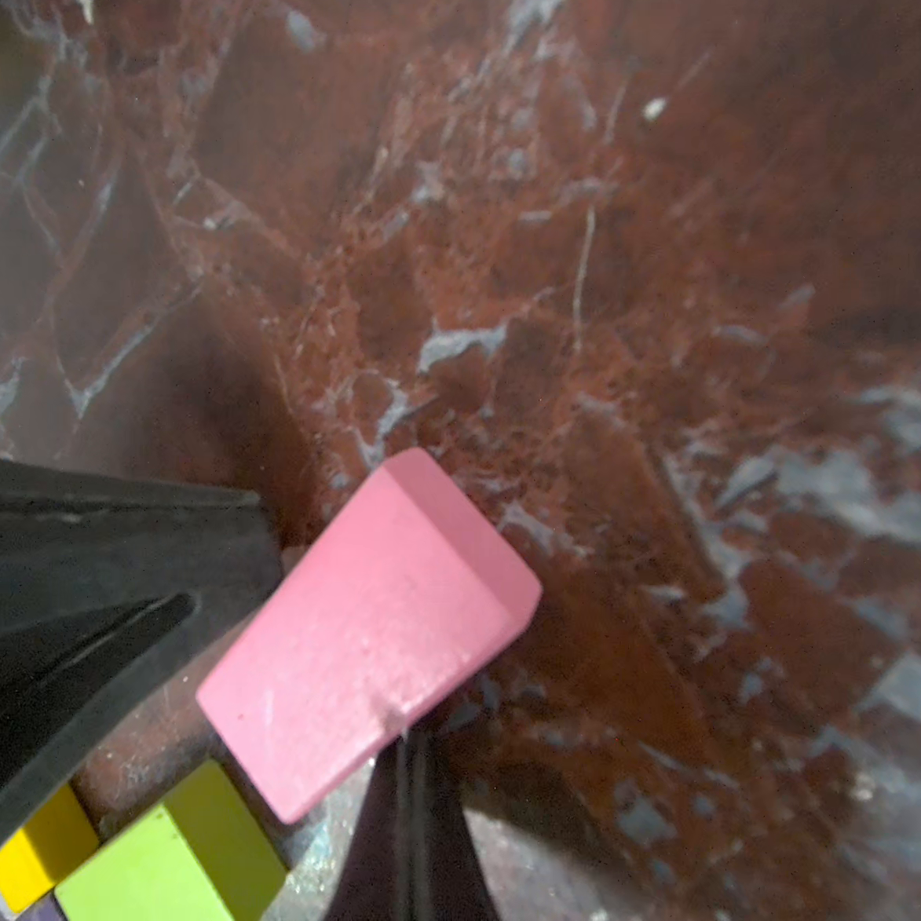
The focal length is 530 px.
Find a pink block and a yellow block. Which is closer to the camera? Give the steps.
Pink block: at (411, 592), depth ≈ 7.6 cm
Yellow block: at (49, 847), depth ≈ 14.1 cm
Depths: 7.6 < 14.1
Closer: pink block
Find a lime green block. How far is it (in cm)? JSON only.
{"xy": [191, 864], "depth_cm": 10.9}
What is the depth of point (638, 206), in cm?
7.0
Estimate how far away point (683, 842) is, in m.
0.080
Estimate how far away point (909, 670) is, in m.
0.065
